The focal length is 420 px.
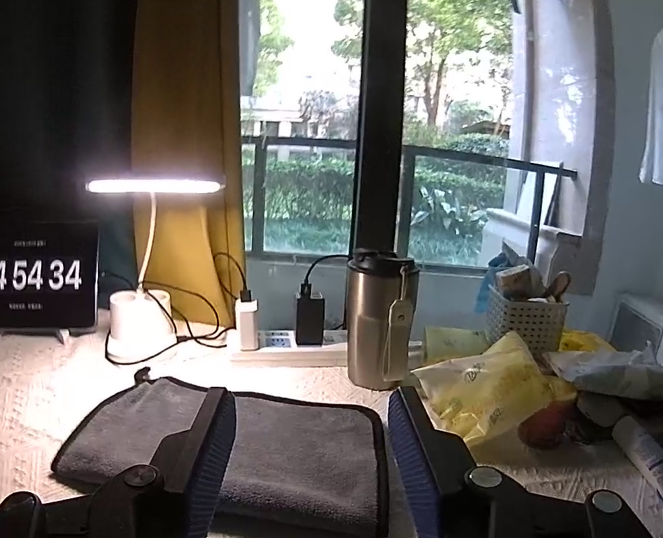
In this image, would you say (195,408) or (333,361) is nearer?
(195,408)

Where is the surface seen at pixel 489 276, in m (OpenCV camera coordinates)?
(0.232, 0.009, 0.591)

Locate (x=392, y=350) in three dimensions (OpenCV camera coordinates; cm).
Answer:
(7.2, 9.6, 48.7)

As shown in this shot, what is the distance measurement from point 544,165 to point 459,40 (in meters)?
0.868

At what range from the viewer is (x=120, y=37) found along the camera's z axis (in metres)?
0.500

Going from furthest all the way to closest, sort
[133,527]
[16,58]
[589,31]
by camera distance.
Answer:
[589,31]
[16,58]
[133,527]

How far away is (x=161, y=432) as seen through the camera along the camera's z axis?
0.373m

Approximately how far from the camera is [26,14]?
47.3 cm

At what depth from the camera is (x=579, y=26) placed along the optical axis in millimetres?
1839

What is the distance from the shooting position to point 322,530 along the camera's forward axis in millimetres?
283

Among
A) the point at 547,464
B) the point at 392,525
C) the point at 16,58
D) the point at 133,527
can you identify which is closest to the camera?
the point at 133,527

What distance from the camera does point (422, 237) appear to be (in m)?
2.379

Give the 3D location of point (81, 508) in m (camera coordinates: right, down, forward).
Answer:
(-0.051, 0.049, 0.065)

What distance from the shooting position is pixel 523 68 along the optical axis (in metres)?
2.144

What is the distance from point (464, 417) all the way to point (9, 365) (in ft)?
1.896

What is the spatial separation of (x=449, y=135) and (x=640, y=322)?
1.511m

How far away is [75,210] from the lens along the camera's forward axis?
60.3 centimetres

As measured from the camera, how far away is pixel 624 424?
1.181ft

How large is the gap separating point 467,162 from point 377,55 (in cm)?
182.5

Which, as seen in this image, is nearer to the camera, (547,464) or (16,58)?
(547,464)

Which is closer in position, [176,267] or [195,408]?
[195,408]

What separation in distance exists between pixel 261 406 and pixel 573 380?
345mm

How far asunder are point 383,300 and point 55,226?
529mm
